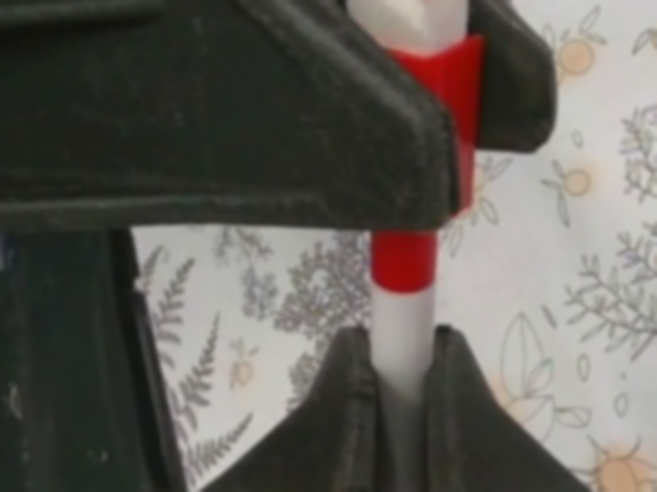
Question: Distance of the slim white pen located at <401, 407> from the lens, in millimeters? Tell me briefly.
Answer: Approximately 117 millimetres.

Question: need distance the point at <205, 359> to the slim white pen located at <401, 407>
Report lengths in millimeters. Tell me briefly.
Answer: Roughly 225 millimetres.

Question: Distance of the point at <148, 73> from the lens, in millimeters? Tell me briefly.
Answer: Somewhere near 97 millimetres.

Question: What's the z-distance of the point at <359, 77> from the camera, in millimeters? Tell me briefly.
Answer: Approximately 84 millimetres.

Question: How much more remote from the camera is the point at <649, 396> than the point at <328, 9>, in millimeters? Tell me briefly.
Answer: Roughly 146 millimetres.

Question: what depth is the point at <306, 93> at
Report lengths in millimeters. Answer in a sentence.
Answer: The depth is 87 millimetres.

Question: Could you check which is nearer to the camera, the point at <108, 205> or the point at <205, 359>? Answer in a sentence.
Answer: The closer one is the point at <108, 205>.

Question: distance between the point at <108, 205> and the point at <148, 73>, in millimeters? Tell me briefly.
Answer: Around 16 millimetres.

